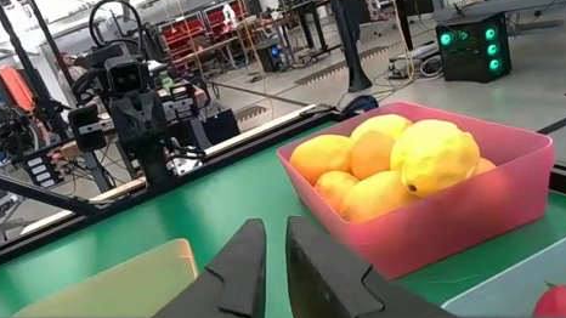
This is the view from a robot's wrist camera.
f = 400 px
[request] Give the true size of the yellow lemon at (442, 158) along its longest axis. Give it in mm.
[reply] I make the yellow lemon at (442, 158) about 63 mm.
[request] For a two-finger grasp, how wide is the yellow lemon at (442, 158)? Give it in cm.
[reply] Just about 4.3 cm.
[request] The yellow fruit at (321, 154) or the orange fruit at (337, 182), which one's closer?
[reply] The orange fruit is nearer the lens.
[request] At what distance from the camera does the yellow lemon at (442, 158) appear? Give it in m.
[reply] Approximately 0.306 m.
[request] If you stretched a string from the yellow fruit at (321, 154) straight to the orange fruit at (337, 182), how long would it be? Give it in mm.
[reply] ~74 mm
